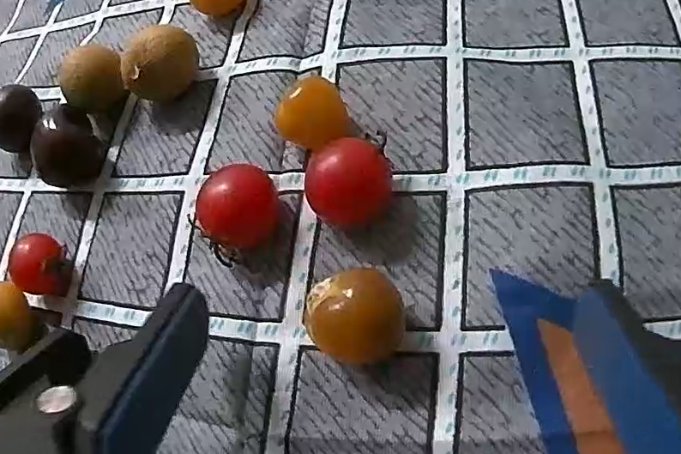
Please determine how far apart the red fruit at (38, 266) and the red tomato at (347, 184) are. Roughly is fine. Write numbers in words. -> four inches
Quick one: is the red tomato at (347, 184) under 0.3 inches wide? Yes or no? -> no
Compute the depth of the red tomato at (347, 184) in camera coordinates. Roughly is fine. Write numbers in words. -> five inches
